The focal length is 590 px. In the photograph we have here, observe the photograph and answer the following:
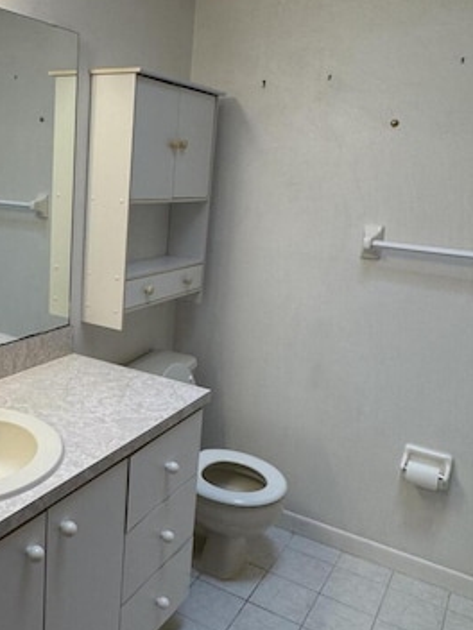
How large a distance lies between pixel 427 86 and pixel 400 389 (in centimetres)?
106

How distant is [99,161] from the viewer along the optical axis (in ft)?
6.24

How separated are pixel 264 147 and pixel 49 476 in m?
1.61

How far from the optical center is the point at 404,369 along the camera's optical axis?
2.31 meters

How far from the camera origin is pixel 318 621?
2.13 meters

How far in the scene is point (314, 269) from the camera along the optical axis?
2372 mm

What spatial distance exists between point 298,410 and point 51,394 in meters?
1.16

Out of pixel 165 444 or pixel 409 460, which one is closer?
pixel 165 444

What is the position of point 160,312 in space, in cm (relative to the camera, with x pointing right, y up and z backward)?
(-35, 2, -255)

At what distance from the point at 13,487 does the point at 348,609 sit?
4.94 feet

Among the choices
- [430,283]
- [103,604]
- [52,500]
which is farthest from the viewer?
[430,283]

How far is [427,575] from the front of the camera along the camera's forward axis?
2415mm

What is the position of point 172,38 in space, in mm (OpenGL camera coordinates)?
(-263, 1084, -2254)

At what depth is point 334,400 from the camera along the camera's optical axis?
244 centimetres

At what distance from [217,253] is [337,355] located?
63 cm

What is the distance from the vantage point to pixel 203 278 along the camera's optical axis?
251 centimetres

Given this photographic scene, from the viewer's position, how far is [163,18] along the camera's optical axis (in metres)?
2.17

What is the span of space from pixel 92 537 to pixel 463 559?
155 cm

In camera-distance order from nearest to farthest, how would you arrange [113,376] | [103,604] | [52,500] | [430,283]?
1. [52,500]
2. [103,604]
3. [113,376]
4. [430,283]

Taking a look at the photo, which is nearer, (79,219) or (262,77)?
(79,219)

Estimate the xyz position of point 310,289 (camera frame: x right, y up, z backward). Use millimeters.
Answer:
(261, 109, -2392)

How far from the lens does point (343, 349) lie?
2.39 metres

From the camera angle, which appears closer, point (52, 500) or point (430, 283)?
point (52, 500)
